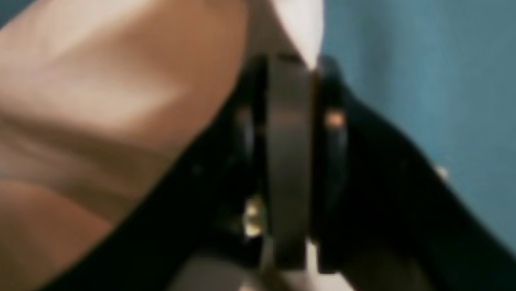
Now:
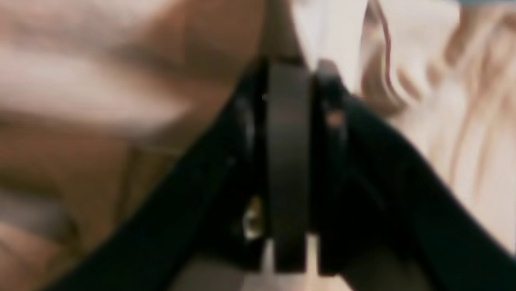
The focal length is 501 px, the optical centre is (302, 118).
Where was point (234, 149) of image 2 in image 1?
on the gripper
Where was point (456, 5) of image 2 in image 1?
out of view
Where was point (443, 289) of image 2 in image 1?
on the gripper
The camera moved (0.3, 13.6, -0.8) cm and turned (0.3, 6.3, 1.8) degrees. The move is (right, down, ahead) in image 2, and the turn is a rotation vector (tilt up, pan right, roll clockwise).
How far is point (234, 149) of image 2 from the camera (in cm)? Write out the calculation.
Same point in image 1: it moves with the camera, so can't triangulate
Depth ≈ 8.8 cm
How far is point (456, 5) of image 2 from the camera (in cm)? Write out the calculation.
Same point in image 1: out of view, so can't triangulate
Depth ≈ 20.1 cm
